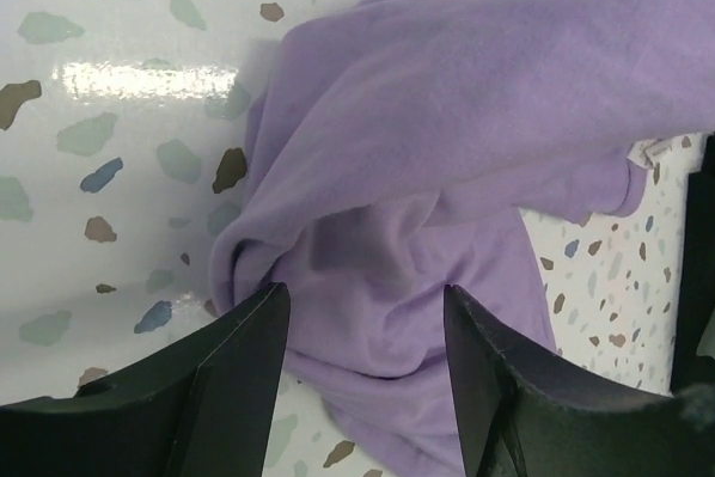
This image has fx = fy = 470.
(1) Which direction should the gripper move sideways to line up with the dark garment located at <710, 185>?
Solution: right
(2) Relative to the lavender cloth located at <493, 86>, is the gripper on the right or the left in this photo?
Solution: left
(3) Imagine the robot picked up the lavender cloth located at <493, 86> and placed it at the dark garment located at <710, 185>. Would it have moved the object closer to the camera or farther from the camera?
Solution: farther
